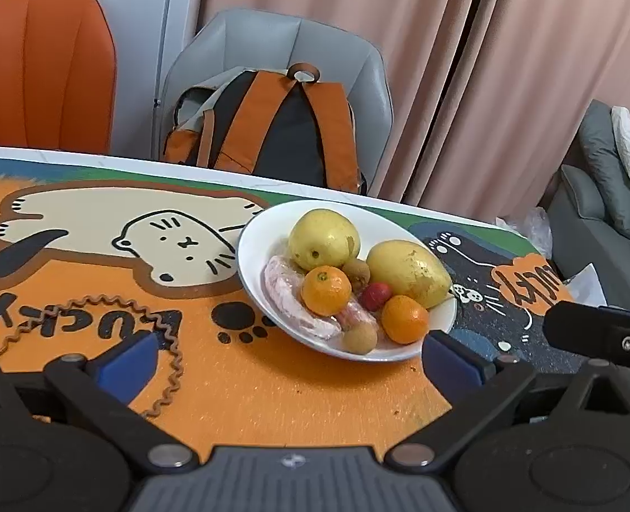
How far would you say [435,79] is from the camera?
1.49 m

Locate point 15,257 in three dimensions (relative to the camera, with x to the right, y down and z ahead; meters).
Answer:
(-0.279, 0.005, 0.315)

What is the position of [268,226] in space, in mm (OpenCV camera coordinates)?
(-44, -28, 397)

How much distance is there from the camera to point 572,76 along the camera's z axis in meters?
1.54

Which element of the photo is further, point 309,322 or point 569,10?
point 569,10

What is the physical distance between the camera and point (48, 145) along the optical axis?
0.85 metres

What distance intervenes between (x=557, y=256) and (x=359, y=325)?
1.92 m

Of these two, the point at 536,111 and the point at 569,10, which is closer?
the point at 569,10

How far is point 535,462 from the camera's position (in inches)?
2.11

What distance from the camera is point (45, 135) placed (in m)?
0.83

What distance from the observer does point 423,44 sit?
1401 millimetres

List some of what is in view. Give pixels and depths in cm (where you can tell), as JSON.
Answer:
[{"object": "orange chair", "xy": [23, 71], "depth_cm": 73.3}, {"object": "brown zigzag cord", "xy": [176, 359]}, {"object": "white bowl", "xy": [441, 318], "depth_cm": 35.9}, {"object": "grey chair", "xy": [374, 87], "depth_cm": 80.6}, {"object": "small brown fruit", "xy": [357, 272], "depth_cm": 36.4}, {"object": "small red fruit", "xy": [375, 296], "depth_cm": 35.4}]

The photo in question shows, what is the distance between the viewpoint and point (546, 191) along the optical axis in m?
2.02

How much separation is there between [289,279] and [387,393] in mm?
127

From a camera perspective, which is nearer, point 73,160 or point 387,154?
point 73,160

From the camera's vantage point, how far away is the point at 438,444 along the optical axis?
2.49 inches

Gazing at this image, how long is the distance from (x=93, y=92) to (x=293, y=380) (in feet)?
2.79

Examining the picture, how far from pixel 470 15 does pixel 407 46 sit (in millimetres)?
309
